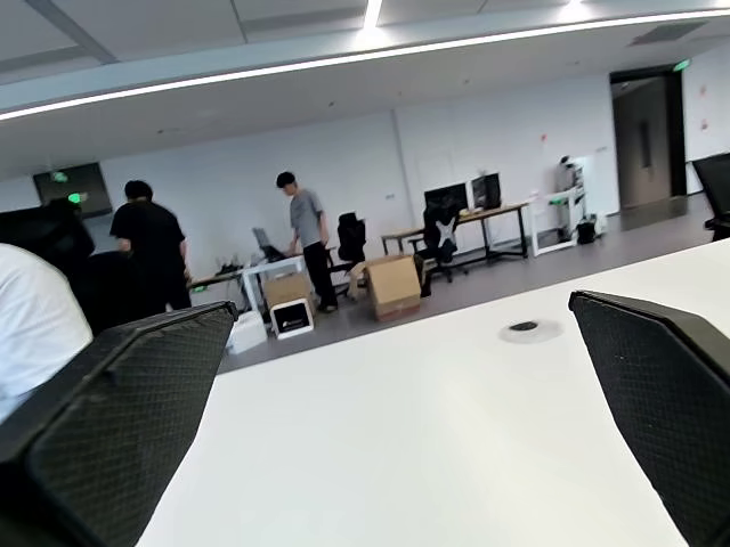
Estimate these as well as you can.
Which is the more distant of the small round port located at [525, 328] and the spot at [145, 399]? The small round port located at [525, 328], by depth.
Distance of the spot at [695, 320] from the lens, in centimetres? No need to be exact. I'd say 7 centimetres.
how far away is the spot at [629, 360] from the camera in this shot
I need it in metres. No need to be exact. 0.07 metres or so.
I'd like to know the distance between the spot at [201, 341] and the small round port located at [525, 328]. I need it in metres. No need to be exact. About 0.41 metres apart.
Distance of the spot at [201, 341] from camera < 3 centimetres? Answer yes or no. no
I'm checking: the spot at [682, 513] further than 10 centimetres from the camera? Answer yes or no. no
